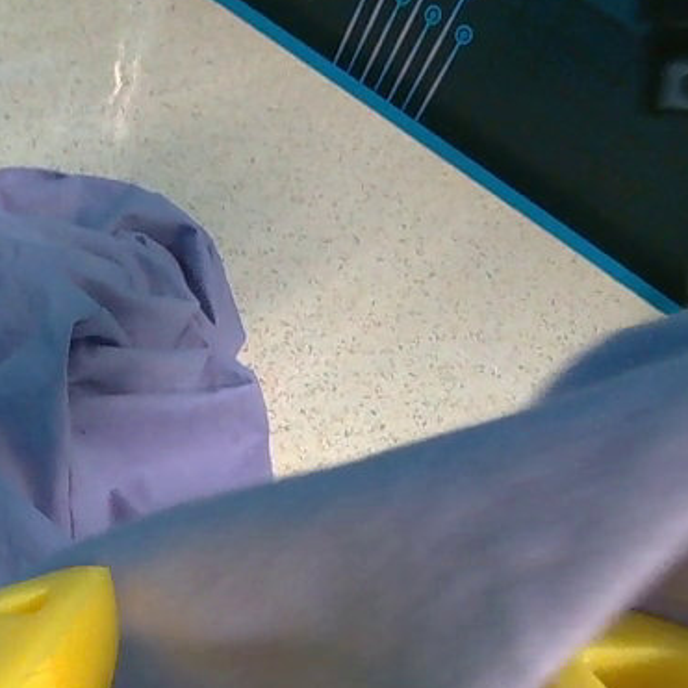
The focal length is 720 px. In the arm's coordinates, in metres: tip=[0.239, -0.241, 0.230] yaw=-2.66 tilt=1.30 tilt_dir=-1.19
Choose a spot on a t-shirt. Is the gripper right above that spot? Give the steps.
T-shirt: at (58, 364)
Going straight down, the gripper lands at: (287, 607)
Error right in the picture ≈ -0.047 m
Error up in the picture ≈ 0.156 m
Picture right, in the arm's axes = (cos(yaw), sin(yaw)) = (cos(-2.66), sin(-2.66)) = (-0.886, -0.463)
Picture up, in the arm's axes = (-sin(yaw), cos(yaw)) = (0.463, -0.886)
Move = error right * picture right + error up * picture up = -0.047 * (-0.886, -0.463) + 0.156 * (0.463, -0.886) = (0.114, -0.116) m
Target = tip + move = (0.239, -0.241) + (0.114, -0.116) = (0.353, -0.357) m
Length of the move = sqrt(0.114^2 + (-0.116)^2) = 0.163 m
Lined up (within 0.02 m)? 0.163 >= 0.02, so no
